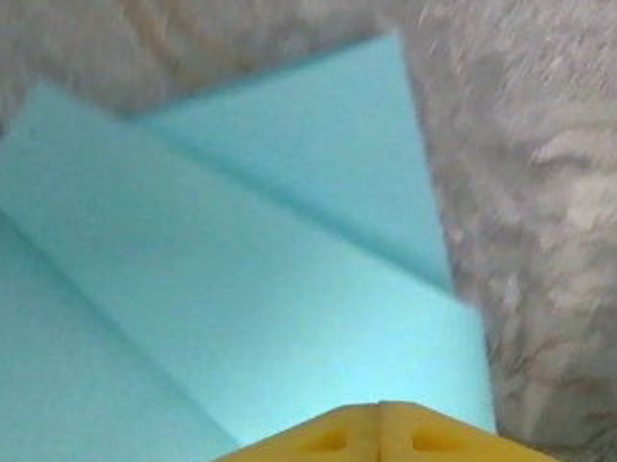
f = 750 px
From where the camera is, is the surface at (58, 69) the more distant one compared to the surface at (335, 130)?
no
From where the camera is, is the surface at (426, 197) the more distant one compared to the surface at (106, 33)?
yes
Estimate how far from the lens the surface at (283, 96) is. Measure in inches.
5.5in
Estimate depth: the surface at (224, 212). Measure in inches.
5.3in
